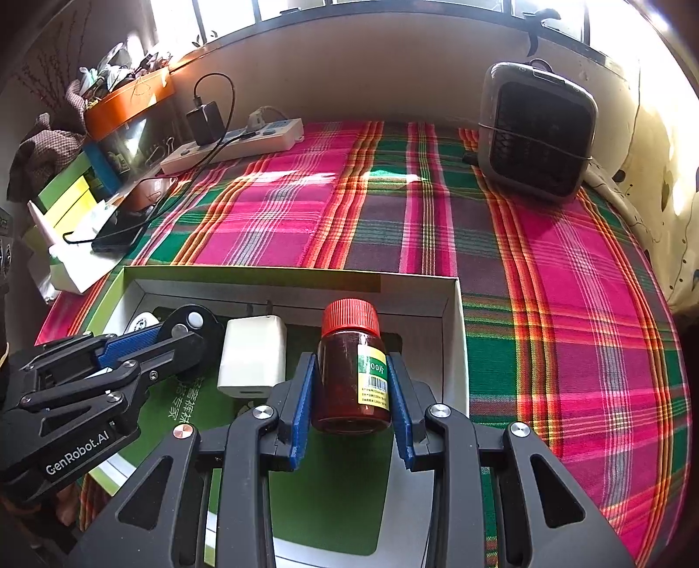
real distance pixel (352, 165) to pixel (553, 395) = 27 centimetres
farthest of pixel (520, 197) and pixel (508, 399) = pixel (520, 197)
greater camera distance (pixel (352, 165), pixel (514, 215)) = pixel (352, 165)
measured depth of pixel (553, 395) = 11 centimetres
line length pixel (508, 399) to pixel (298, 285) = 13 centimetres
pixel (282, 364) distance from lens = 12 centimetres
